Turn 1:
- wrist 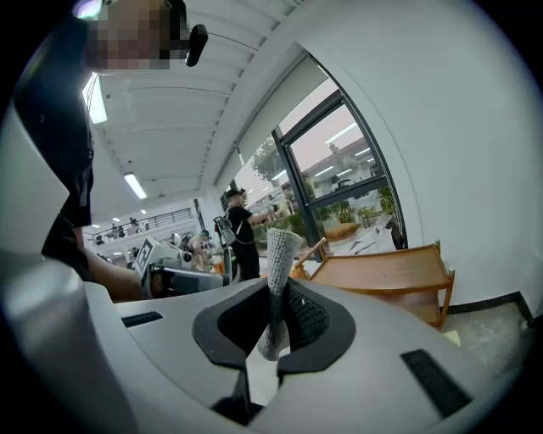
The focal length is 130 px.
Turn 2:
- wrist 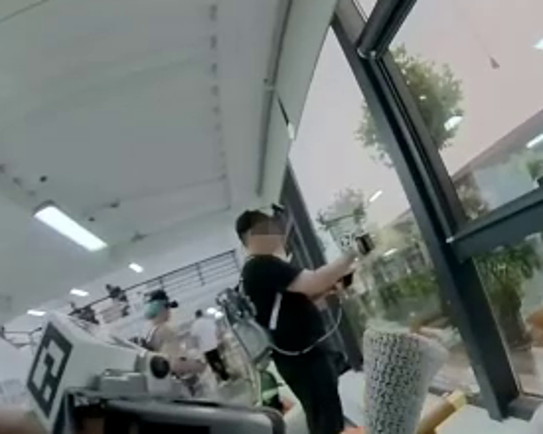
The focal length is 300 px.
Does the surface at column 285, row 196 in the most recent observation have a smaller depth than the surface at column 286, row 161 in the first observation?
nope
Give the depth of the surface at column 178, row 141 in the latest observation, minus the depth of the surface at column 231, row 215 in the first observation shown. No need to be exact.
1.4m
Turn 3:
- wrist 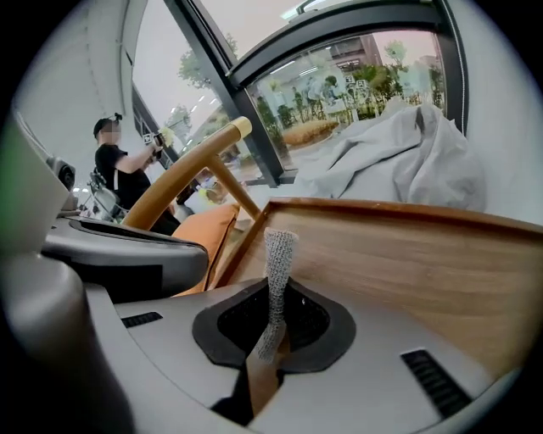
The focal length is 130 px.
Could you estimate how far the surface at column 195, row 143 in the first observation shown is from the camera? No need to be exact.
2.0m
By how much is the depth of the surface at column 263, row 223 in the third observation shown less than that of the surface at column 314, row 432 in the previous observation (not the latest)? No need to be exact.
1.0m
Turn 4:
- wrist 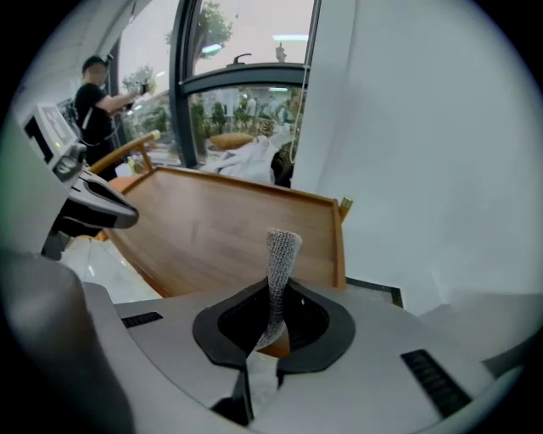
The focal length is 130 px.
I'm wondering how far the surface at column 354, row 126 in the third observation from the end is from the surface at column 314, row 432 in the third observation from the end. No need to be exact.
1.5m
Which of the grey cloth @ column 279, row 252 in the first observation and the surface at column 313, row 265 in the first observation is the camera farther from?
the surface at column 313, row 265 in the first observation
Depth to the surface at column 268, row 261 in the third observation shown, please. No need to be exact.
0.1m
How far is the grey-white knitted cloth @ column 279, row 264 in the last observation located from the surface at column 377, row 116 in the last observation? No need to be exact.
0.4m
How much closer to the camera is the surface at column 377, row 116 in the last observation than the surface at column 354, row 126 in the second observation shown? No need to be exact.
1.1m
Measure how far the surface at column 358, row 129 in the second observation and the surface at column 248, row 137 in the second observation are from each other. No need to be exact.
1.6m
